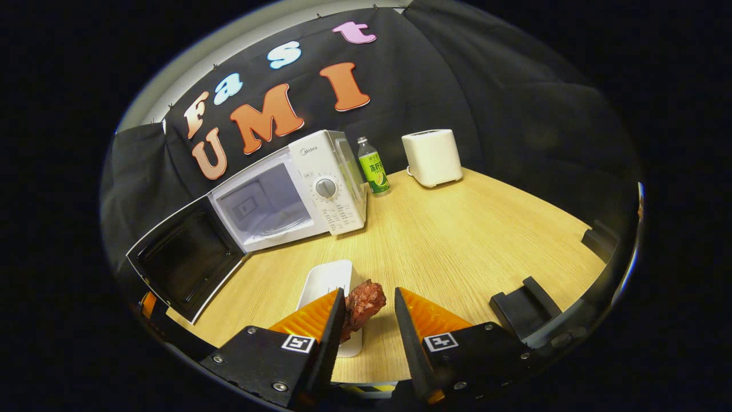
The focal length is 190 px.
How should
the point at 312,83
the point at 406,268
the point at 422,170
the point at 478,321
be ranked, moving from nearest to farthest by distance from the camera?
the point at 478,321
the point at 406,268
the point at 422,170
the point at 312,83

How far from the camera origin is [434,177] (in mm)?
442

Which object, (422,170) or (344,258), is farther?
(422,170)

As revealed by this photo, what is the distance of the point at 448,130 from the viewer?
1.247 feet

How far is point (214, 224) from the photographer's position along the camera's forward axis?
391 millimetres

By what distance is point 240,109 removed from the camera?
598 mm

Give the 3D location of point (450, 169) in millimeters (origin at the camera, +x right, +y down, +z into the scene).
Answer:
(212, -121, 422)

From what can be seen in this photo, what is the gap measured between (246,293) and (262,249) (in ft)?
0.731

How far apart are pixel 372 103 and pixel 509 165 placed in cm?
66.3

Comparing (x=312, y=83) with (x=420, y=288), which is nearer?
(x=420, y=288)

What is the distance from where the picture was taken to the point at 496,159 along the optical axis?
2.099 ft

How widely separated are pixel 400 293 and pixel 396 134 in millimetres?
738

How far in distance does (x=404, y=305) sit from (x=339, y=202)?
28.0cm

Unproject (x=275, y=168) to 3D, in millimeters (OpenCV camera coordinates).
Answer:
(-232, -120, 403)

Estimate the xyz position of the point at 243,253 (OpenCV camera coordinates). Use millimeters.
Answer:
(-397, 156, 466)

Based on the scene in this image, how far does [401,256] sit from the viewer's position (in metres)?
0.278

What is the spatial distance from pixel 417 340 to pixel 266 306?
0.983 ft

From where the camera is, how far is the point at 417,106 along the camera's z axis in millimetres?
647

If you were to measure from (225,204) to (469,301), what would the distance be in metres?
0.621

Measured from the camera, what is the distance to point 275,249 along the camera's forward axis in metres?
0.461

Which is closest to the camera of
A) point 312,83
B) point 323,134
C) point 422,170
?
point 323,134

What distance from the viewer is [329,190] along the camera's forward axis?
343mm

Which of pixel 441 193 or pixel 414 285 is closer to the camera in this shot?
pixel 414 285
